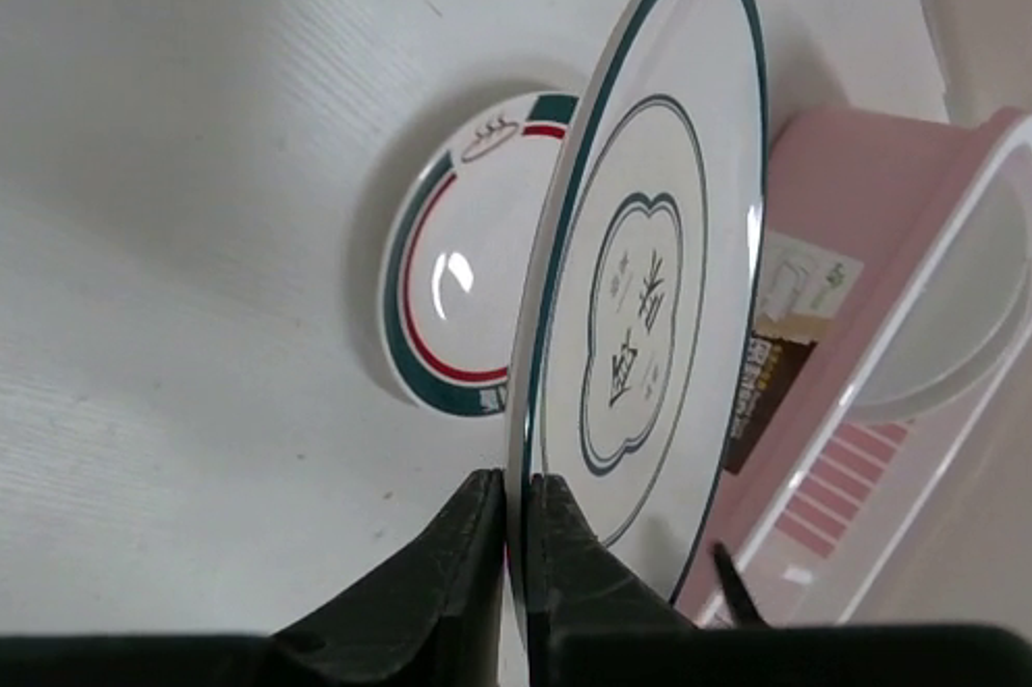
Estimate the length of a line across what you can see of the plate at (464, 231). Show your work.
True size ≈ 15.2 cm
Edge pixels: (426, 405), (496, 104)
Size in pixels = √((496 − 426)² + (405 − 104)²) = 309 px
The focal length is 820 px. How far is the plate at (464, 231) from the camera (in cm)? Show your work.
Depth = focal length × true size / size in pixels = 820 × 15.2 / 309 = 40.3 cm
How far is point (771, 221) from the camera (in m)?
0.532
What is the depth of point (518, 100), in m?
0.372
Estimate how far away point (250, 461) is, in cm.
38.2
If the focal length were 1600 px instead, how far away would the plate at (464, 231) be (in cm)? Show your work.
Depth = focal length × true size / size in pixels = 1600 × 15.2 / 309 = 78.7 cm
